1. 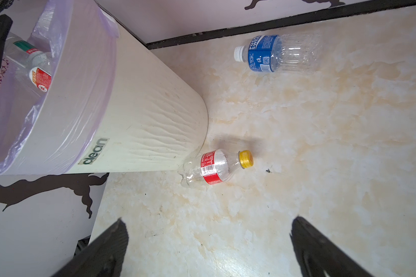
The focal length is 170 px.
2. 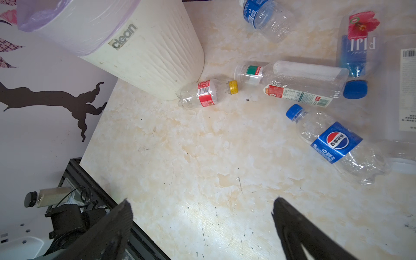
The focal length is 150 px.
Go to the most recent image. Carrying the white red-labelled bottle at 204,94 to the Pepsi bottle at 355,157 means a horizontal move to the right in the frame.
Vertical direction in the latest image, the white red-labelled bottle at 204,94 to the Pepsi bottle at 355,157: down.
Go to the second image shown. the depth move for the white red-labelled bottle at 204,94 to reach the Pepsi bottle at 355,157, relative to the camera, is closer
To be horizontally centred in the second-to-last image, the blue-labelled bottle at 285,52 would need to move left.
